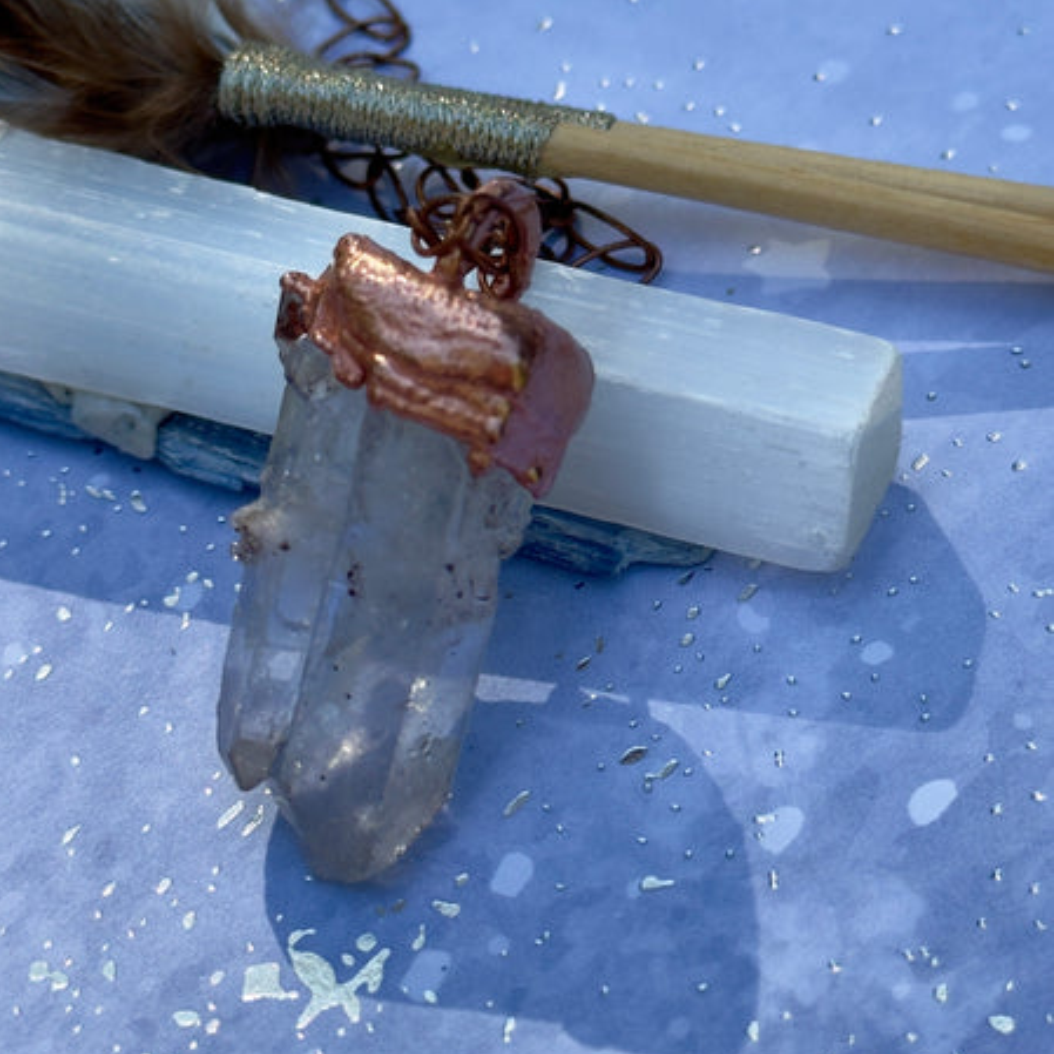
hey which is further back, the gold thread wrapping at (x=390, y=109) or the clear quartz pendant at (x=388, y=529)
the gold thread wrapping
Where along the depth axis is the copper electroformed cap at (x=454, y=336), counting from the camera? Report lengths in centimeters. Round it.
19 cm
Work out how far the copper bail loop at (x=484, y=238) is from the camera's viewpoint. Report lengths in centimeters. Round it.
19 cm
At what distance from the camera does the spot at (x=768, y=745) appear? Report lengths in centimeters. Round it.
20 cm
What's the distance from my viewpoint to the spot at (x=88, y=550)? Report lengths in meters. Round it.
0.22 m
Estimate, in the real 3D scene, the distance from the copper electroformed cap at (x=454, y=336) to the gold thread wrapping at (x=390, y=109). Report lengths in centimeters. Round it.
4 cm
